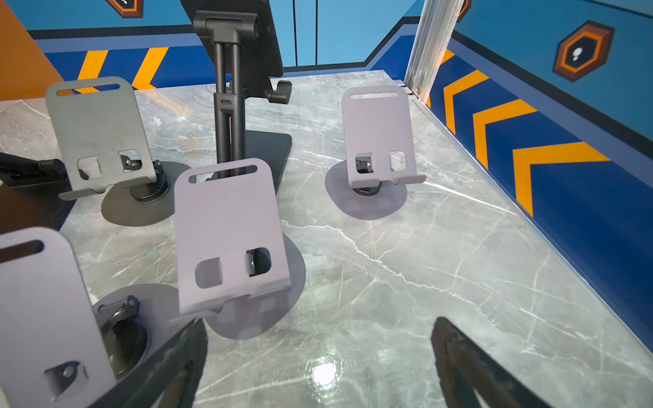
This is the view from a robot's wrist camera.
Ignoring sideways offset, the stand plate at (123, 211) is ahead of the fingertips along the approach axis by 127mm.
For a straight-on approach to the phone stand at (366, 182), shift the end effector 37mm right and 14mm up.
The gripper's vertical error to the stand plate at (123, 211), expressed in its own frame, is 20mm down.
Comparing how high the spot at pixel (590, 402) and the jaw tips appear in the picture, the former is lower.
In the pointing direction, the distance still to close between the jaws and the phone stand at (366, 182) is 115mm.
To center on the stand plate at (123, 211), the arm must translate left.
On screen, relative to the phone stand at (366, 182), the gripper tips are lower.
